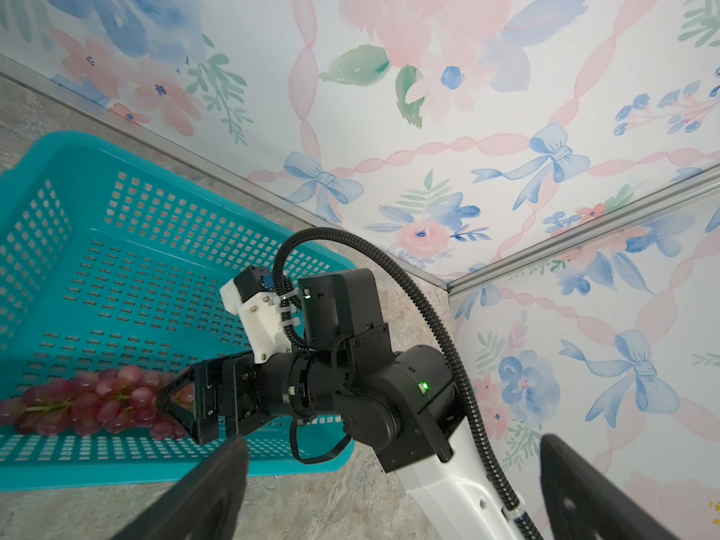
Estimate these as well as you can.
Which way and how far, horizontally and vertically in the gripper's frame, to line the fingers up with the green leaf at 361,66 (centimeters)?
left 4.3 and up 13.7
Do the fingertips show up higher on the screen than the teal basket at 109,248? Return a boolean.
false
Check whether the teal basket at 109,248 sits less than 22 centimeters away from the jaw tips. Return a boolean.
false
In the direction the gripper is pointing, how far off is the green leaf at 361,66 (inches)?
15.4
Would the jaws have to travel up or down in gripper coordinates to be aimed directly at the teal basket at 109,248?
down
